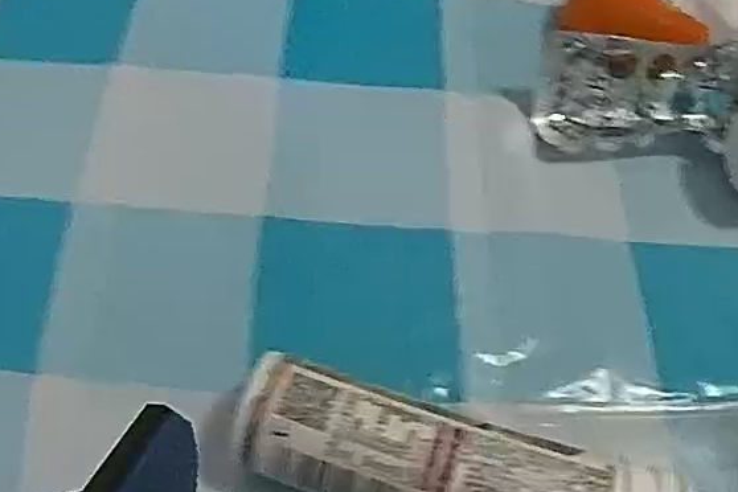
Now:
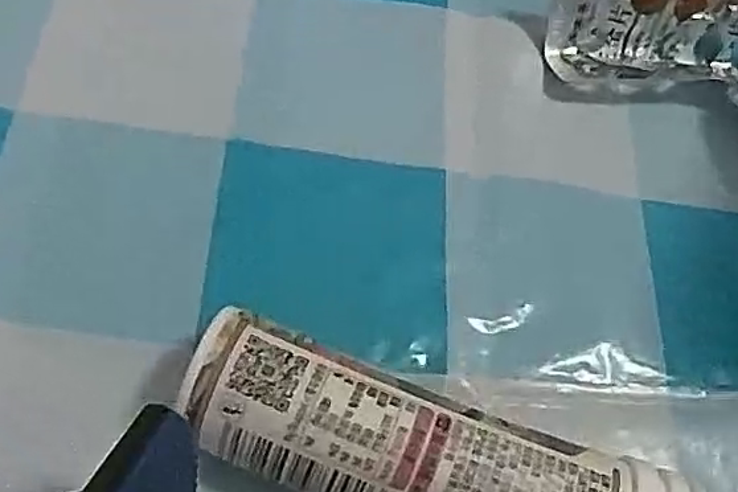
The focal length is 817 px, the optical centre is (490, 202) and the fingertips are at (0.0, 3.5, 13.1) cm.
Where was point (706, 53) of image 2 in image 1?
[681, 107]
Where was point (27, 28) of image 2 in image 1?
[77, 131]
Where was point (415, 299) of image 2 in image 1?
[434, 342]
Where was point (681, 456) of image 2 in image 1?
[679, 461]
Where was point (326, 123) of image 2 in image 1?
[345, 197]
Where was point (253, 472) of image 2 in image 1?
[300, 486]
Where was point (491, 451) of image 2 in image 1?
[500, 454]
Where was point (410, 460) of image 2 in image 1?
[432, 466]
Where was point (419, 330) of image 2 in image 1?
[438, 366]
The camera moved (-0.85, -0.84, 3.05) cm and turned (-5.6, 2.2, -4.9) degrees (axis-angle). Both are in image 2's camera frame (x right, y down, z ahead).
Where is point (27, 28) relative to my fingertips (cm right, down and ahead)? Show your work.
Same point in image 1: (77, 131)
Lens distortion: too large to triangulate
Estimated depth ≈ 19.4 cm
Right of the camera ≈ -12.7 cm
Down from the camera ≈ -4.8 cm
From the fingertips = (right, down, depth) - fingertips = (-12.7, -4.8, 19.4) - (0.0, 3.5, 13.1) = (-12.7, -8.3, 6.3) cm
Between the fingers? no
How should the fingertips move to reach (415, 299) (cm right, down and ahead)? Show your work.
Same point in image 1: (434, 342)
Lens distortion: small
With the camera's turn undone = (434, 342) rotated by (5.6, -2.2, 4.9) degrees = (395, 255)
Parallax in y = 255 - 299 = -44 px
Pixels from centre = 255 - 202 = 53 px
Depth = (focal length · move down - pixels from centre · move ahead) / parallax = (817 · (-0.84) - 53 · 3.05) / (-44) = (-686.28 - 161.65) / (-44) = -847.93 / (-44) = 19.3 cm
Right of the camera = (x - centre x) · depth / focal length = (415 - 490) · 19.3 / 817 = -1.8 cm
Down from the camera = (y - centre y) · depth / focal length = (299 - 202) · 19.3 / 817 = 2.3 cm
From the fingertips = (right, down, depth) - fingertips = (-1.8, 2.3, 19.3) - (0.0, 3.5, 13.1) = (-1.8, -1.2, 6.2) cm
Between the fingers? no
